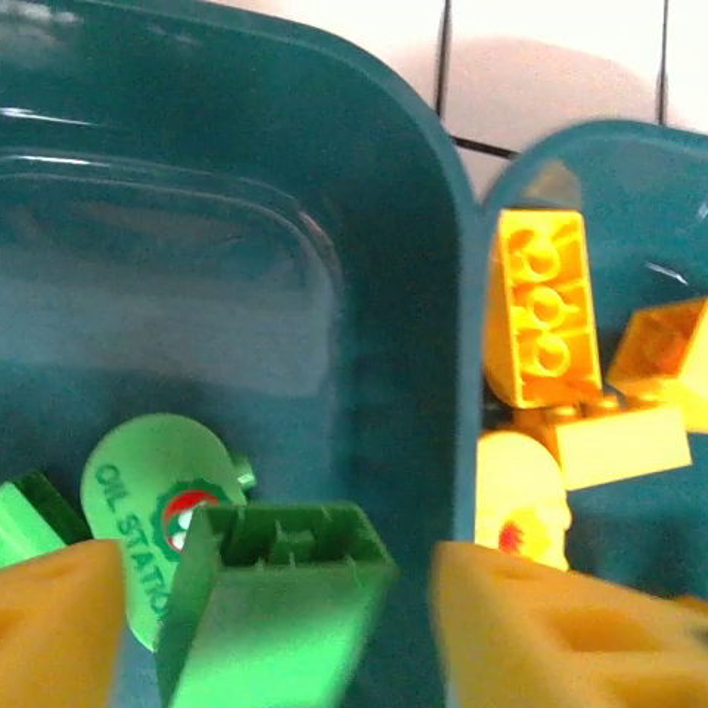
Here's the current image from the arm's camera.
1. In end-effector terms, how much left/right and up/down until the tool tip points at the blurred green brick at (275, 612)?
left by 0.1 cm and down by 0.4 cm
